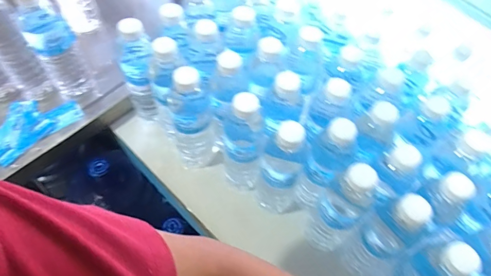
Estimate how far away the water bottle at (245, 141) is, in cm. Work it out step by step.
Edges: (243, 92), (243, 190)
True size: about 14.4 cm
Size in the image = 190 - 92 = 98 px
Focal length: about 370 px
Distance = focal length * true size / size in the image = 370 * 14.4 / 98 = 54.4 cm
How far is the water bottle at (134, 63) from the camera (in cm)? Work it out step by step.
Edges: (131, 17), (140, 116)
True size: about 15.8 cm
Size in the image = sqrt((140 - 131)^2 + (116 - 17)^2) = 99 px
Distance = focal length * true size / size in the image = 370 * 15.8 / 99 = 59.1 cm
